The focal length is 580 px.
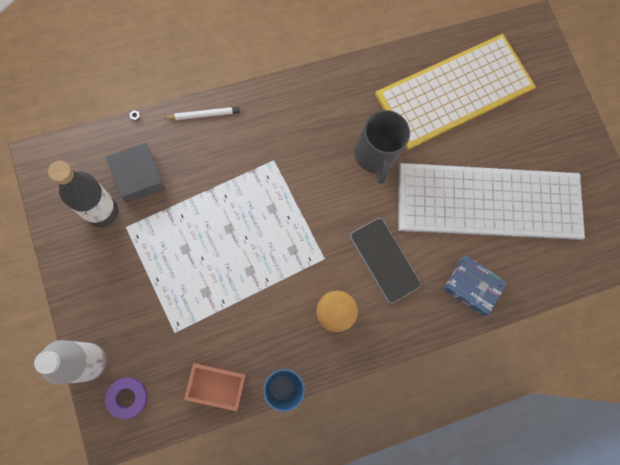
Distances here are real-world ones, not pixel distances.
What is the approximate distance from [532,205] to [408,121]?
28.6 cm

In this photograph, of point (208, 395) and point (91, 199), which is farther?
point (208, 395)

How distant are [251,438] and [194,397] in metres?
0.88

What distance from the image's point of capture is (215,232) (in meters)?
1.06

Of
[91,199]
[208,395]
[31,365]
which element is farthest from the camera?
[31,365]

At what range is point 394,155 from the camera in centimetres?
102.1

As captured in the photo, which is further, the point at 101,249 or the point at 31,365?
the point at 31,365

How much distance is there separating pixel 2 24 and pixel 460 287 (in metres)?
1.84

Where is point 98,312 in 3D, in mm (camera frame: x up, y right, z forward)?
(-139, -368, 1008)

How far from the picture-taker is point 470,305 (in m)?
1.05

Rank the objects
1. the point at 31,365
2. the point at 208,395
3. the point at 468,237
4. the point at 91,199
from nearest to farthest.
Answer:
the point at 91,199 < the point at 208,395 < the point at 468,237 < the point at 31,365

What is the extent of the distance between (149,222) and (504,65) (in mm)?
762

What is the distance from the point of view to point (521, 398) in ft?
6.12

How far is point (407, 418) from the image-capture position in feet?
6.04

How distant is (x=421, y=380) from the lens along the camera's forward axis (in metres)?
1.87

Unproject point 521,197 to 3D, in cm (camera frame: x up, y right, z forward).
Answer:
(6.7, 40.3, 110.7)

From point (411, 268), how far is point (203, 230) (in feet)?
1.27

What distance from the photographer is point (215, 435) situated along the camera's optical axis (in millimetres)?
1781

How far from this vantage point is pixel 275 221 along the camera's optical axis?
1071 mm

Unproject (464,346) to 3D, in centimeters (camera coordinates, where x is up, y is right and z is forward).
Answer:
(-37.4, 50.9, 190.9)

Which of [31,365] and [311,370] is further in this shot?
[31,365]

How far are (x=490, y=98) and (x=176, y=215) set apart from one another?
0.65 meters

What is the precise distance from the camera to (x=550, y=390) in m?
1.90
